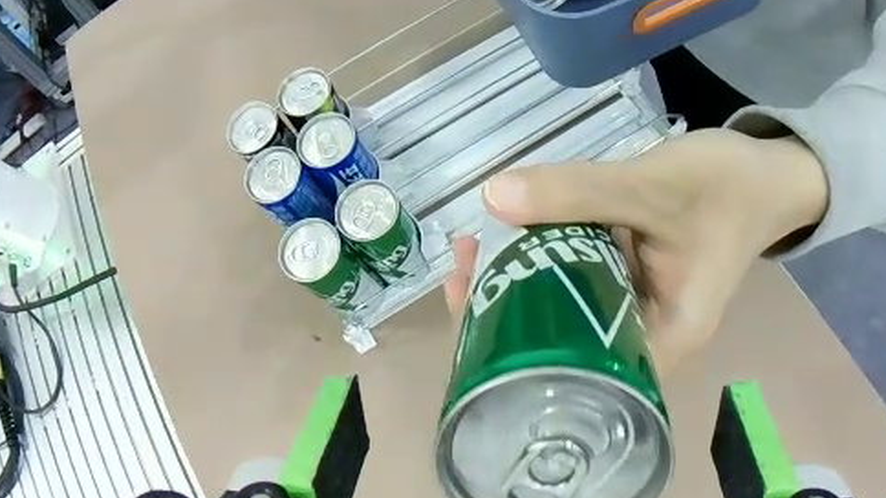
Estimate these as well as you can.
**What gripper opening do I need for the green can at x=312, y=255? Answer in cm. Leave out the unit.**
4.3

